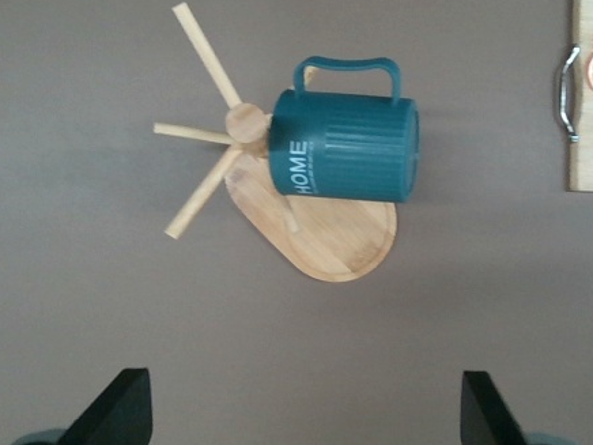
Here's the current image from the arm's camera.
Range to point (187, 166)?
Answer:
60.6 centimeters
How much distance lies between point (483, 34) and point (524, 264), point to point?
Answer:
28.2 centimeters
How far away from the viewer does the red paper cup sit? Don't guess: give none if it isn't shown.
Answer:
none
Where in the image can you see the dark teal cup? Don't guess: give none if it isn't shown.
Answer:
(347, 147)
